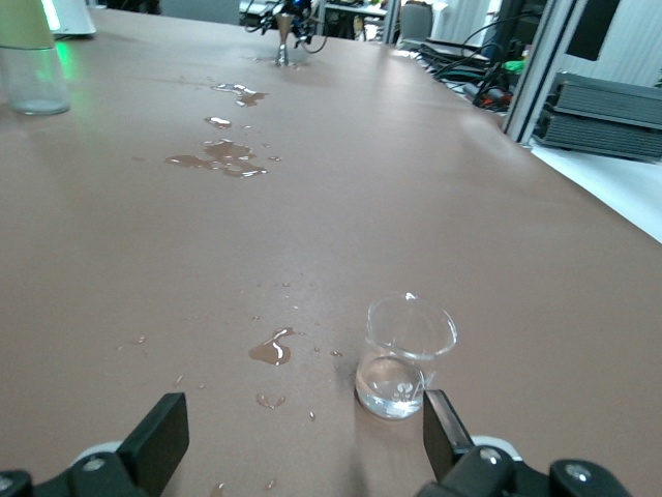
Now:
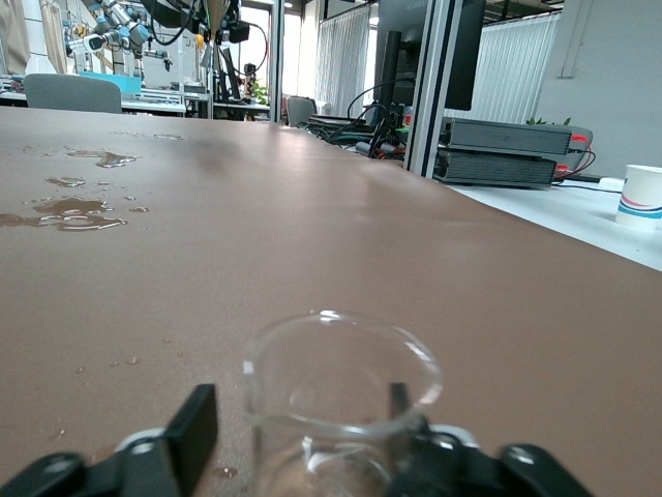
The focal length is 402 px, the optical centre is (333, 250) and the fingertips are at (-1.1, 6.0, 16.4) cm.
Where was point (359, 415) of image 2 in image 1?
[414, 349]
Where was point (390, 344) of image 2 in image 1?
[439, 318]
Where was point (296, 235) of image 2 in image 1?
[392, 197]
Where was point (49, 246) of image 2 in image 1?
[222, 189]
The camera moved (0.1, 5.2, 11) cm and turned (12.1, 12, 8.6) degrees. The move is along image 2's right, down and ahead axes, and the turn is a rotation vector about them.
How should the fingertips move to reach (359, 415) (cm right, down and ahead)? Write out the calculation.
Same point in image 1: (414, 349)
Lens distortion: small, but there's too little parallax to triangulate reliably
Depth by eye ≈ 16.2 cm
Right of the camera = (x - centre x) × depth / focal length = (359 - 333) × 16.2 / 402 = 1.0 cm
Down from the camera = (y - centre y) × depth / focal length = (415 - 250) × 16.2 / 402 = 6.6 cm
From the fingertips = (right, down, depth) - fingertips = (1.0, 6.6, 16.2) - (-1.1, 6.0, 16.4) = (2.1, 0.6, -0.2) cm
If I closed now, would that point be between the fingertips? maybe
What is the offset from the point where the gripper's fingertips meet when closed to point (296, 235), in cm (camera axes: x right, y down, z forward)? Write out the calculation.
Same point in image 1: (392, 197)
Lens distortion: small
With the camera's turn undone = (392, 197) rotated by (-12.1, -12, -8.6) degrees = (305, 281)
Parallax in y = 281 - 235 = 46 px
Pixels from centre = 281 - 250 = 31 px
Depth = (focal length × move down - pixels from centre × move ahead) / parallax = (402 × 5.2 - 31 × 11) / 46 = (2090.4 - 341) / 46 = 1749.4 / 46 = 38.0 cm
Right of the camera = (x - centre x) × depth / focal length = (296 - 333) × 38.0 / 402 = -3.5 cm
Down from the camera = (y - centre y) × depth / focal length = (235 - 250) × 38.0 / 402 = -1.4 cm
From the fingertips = (right, down, depth) - fingertips = (-3.5, -1.4, 38.0) - (-1.1, 6.0, 16.4) = (-2.4, -7.4, 21.6) cm
If I closed now, would that point be between the fingertips? no
